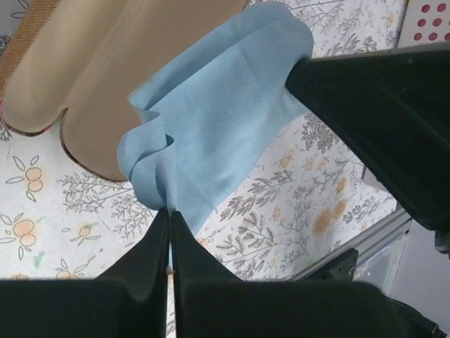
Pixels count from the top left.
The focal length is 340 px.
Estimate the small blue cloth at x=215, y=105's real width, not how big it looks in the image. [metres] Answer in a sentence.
The real width of the small blue cloth at x=215, y=105 is roughly 0.060m.
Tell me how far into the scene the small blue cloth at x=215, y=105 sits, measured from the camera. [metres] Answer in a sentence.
The distance between the lens and the small blue cloth at x=215, y=105 is 0.143m.
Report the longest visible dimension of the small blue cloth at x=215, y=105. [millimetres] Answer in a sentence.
At its longest, the small blue cloth at x=215, y=105 measures roughly 100mm.
